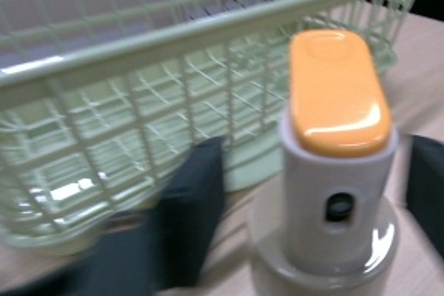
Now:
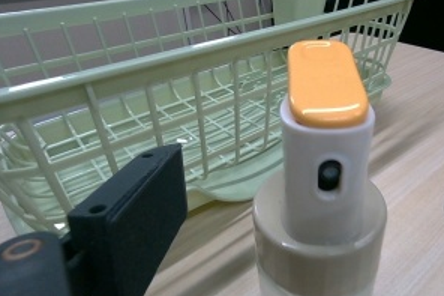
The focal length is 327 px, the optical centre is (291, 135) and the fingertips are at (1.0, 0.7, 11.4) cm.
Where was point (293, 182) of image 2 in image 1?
[295, 214]
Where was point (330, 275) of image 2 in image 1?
out of view
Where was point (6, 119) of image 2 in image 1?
out of view
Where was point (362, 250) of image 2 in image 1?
[370, 281]
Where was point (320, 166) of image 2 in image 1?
[328, 199]
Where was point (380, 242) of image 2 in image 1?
[391, 267]
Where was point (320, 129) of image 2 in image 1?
[329, 158]
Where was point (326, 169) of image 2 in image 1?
[335, 203]
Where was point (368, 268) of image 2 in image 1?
out of view
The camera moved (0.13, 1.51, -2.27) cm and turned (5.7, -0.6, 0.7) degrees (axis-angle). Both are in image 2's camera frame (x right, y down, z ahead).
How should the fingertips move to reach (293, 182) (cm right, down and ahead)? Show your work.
Same point in image 1: (295, 214)
Lens distortion: small
With the camera's turn undone = (295, 214) rotated by (-5.7, 0.6, -0.7) degrees = (300, 249)
Shift in y = 249 − 182 = 67 px
Pixels from centre = 249 − 135 = 114 px
Depth = (focal length × move down − pixels from centre × move ahead) / shift = (327 × 1.51 − 114 × (-2.27)) / 67 = (493.77 − (-258.78)) / 67 = 752.55 / 67 = 11.2 cm
Right of the camera = (x − centre x) × depth / focal length = (293 − 291) × 11.2 / 327 = 0.1 cm
Down from the camera = (y − centre y) × depth / focal length = (182 − 135) × 11.2 / 327 = 1.6 cm
Offset = (right, down, depth) − fingertips = (0.1, 1.6, 11.2) − (1.0, 0.7, 11.4) = (-0.9, 0.9, -0.2) cm
Between the fingers? yes
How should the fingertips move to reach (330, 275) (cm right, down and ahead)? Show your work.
Same point in image 1: out of view, so can't triangulate
Estimated depth ≈ 13.0 cm
Right of the camera = (x − centre x) × depth / focal length = (330 − 291) × 13.0 / 327 = 1.6 cm
Down from the camera = (y − centre y) × depth / focal length = (275 − 135) × 13.0 / 327 = 5.6 cm
Offset = (right, down, depth) − fingertips = (1.6, 5.6, 13.0) − (1.0, 0.7, 11.4) = (0.6, 4.9, 1.6) cm
Between the fingers? no
